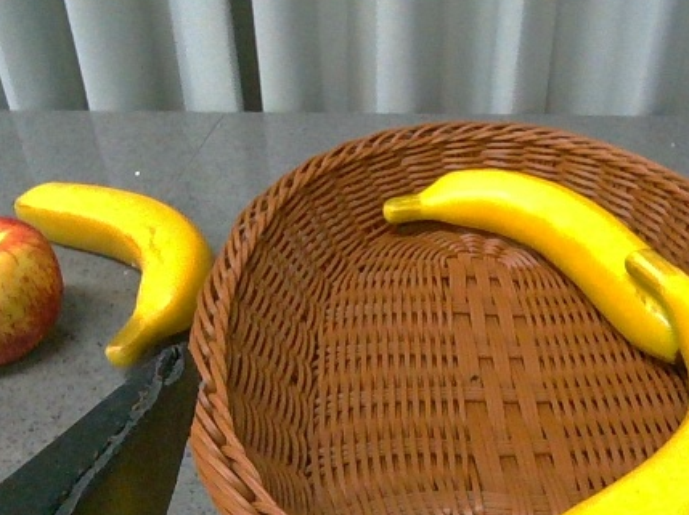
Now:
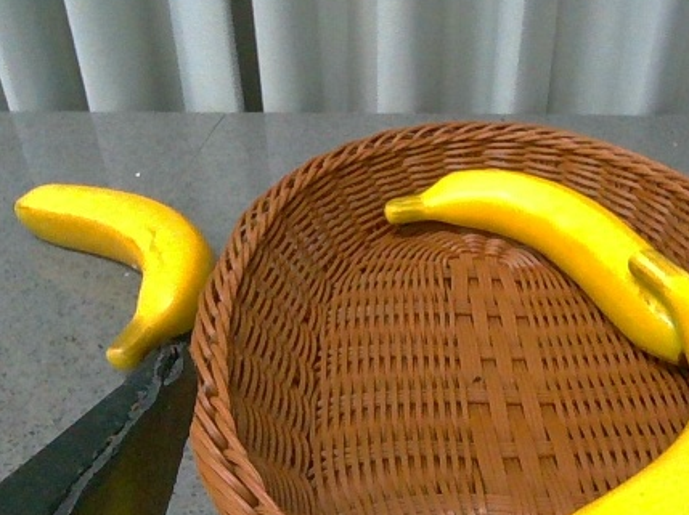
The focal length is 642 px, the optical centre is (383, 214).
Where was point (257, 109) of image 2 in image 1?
[257, 109]
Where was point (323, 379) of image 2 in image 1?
[321, 377]
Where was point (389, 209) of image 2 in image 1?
[387, 208]
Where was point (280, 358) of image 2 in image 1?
[278, 356]
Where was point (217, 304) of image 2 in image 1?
[216, 301]
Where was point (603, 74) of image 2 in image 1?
[601, 75]
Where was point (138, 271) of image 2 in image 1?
[138, 270]
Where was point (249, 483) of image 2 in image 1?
[247, 479]
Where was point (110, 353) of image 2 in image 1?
[108, 351]
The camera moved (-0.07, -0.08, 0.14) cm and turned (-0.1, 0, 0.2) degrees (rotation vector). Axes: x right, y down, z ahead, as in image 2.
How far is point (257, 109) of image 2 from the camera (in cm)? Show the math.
In image 1: (257, 109)
Lens distortion: small
With the camera's turn undone = (257, 109) rotated by (0.1, 0, -0.2) degrees = (257, 108)
Parallax in y = 108 − 109 = -1 px, too small to triangulate
Depth ≈ 65.6 cm
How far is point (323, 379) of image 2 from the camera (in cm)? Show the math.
In image 1: (321, 377)
Lens distortion: small
With the camera's turn undone = (321, 377) rotated by (0.1, 0, -0.2) degrees = (322, 376)
Parallax in y = 376 − 379 = -3 px, too small to triangulate
Depth ≈ 29.5 cm
